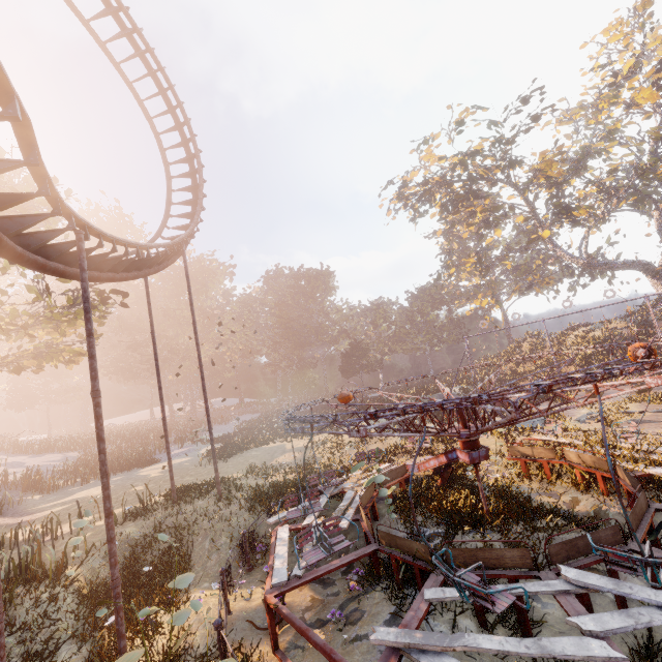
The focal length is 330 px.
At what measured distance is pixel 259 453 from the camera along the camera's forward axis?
23188 millimetres

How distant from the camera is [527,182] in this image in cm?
3056

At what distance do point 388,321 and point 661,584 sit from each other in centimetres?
7202

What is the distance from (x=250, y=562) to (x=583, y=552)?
9080 mm

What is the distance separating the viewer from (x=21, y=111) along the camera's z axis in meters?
4.87

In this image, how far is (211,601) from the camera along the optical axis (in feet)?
27.9

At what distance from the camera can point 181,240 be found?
15.4 m

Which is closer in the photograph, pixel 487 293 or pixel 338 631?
pixel 338 631

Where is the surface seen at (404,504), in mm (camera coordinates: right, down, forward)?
(2444, 5725, 10938)

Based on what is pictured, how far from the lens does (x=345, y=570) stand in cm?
925

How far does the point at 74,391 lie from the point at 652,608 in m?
66.9

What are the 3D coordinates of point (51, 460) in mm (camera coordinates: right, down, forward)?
(-27103, 12575, 32062)

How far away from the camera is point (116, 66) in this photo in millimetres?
16594

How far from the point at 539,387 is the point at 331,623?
6651 mm

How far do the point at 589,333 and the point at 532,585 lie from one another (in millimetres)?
35712

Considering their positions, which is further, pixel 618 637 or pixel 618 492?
pixel 618 637

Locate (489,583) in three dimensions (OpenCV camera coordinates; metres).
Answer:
(3.29, 5.24, 6.85)

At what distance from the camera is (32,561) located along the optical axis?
9945mm

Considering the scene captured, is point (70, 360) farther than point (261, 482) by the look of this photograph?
Yes

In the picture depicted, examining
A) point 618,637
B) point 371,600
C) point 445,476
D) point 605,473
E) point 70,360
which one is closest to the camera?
point 618,637

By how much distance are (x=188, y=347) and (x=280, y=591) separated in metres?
55.9

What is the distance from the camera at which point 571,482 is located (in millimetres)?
10094

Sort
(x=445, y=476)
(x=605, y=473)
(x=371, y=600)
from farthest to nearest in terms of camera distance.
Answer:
(x=445, y=476), (x=605, y=473), (x=371, y=600)
